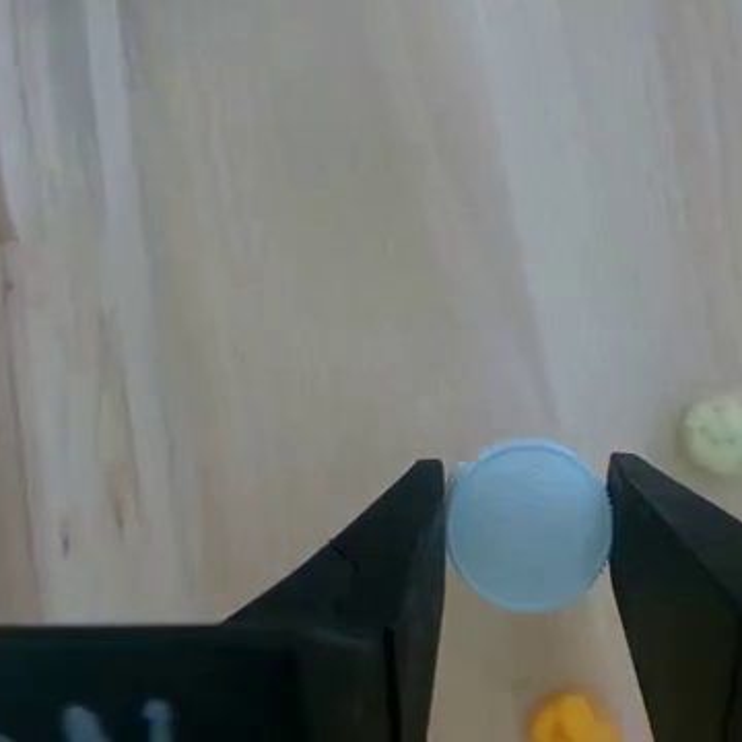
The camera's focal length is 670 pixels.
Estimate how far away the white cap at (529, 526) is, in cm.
10.3
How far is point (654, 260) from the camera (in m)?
0.20
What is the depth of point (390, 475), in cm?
18.4
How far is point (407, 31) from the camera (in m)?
0.20
